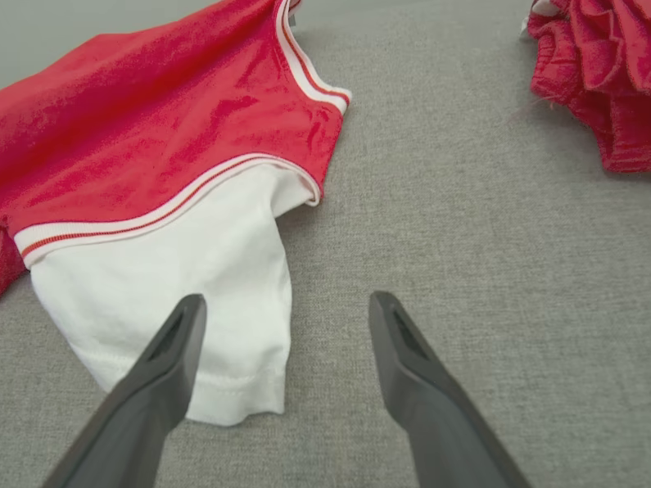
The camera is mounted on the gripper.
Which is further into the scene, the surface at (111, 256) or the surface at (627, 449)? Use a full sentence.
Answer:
Of the surface at (111, 256) and the surface at (627, 449), the one farther from the camera is the surface at (111, 256).
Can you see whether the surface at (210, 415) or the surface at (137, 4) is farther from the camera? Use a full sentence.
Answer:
Between the surface at (210, 415) and the surface at (137, 4), the more distant from the lens is the surface at (137, 4).
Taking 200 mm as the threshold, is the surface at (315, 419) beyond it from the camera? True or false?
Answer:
false
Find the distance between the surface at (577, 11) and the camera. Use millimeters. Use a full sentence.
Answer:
The surface at (577, 11) has a depth from the camera of 187 mm.
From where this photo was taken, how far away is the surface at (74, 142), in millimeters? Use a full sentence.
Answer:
The surface at (74, 142) is at a depth of 236 mm.
